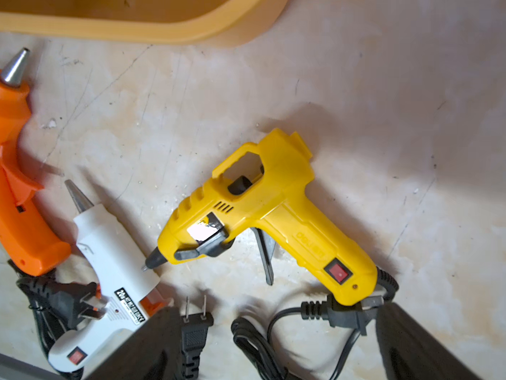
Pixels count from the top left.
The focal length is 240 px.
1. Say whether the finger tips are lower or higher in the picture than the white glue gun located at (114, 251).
Lower
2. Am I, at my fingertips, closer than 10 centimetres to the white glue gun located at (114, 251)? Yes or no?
No
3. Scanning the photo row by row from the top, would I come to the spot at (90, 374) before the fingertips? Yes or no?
No
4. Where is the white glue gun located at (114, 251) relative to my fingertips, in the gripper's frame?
Left: 12.0 centimetres / down: 3.1 centimetres / forward: 7.7 centimetres
